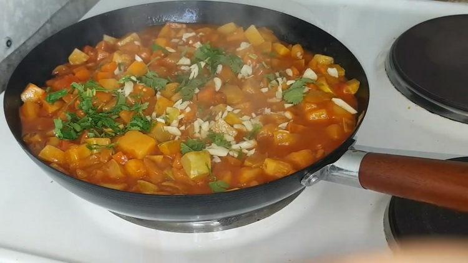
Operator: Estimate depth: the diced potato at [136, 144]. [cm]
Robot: ~55.7 centimetres.
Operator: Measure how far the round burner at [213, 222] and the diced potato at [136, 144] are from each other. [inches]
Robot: ~3.2 inches.
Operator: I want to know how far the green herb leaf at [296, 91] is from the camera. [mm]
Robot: ~608 millimetres.
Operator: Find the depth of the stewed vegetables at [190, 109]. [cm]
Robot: ~59.4 centimetres.
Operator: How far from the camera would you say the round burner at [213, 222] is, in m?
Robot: ~0.549 metres.
